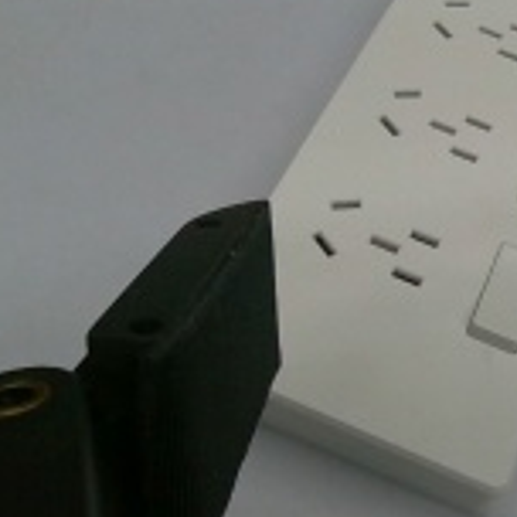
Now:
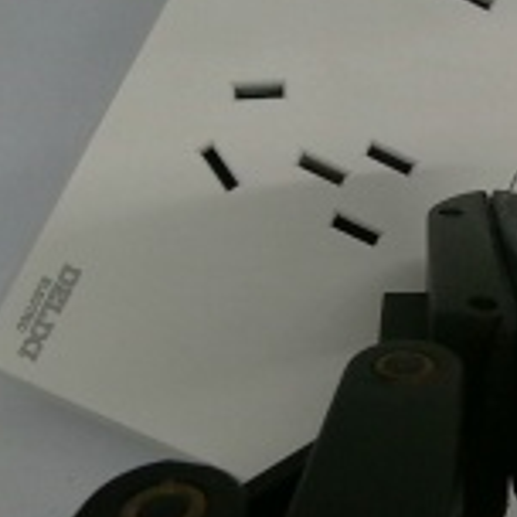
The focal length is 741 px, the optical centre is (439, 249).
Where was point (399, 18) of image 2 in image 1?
[424, 167]
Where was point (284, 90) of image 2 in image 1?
[360, 204]
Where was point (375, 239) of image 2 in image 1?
[419, 284]
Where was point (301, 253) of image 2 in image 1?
[374, 290]
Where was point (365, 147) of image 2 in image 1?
[409, 233]
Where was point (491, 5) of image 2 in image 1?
[476, 159]
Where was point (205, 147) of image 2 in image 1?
[316, 234]
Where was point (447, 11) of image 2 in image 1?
[451, 164]
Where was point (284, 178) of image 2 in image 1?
[362, 250]
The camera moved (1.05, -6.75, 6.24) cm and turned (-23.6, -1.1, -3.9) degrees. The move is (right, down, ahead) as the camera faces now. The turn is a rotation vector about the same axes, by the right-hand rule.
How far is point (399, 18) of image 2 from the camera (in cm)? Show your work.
In image 1: (424, 167)
Lens distortion: small
Corrected for the turn = (424, 167) rotated by (23.6, 1.1, 3.9) degrees = (455, -178)
Disparity in y = -178 - 18 = -196 px
Pixels from centre = -178 - 249 = -427 px
Depth = (focal length · move down - pixels from centre · move ahead) / disparity = (741 · (-6.75) - (-427) · 6.24) / (-196) = (-5001.75 - (-2664.48)) / (-196) = -2337.27 / (-196) = 11.9 cm
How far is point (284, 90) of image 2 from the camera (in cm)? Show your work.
In image 1: (360, 204)
Lens distortion: small
Corrected for the turn = (360, 204) rotated by (23.6, 1.1, 3.9) degrees = (381, -135)
Disparity in y = -135 - 90 = -225 px
Pixels from centre = -135 - 249 = -384 px
Depth = (focal length · move down - pixels from centre · move ahead) / disparity = (741 · (-6.75) - (-384) · 6.24) / (-225) = (-5001.75 - (-2396.16)) / (-225) = -2605.59 / (-225) = 11.6 cm
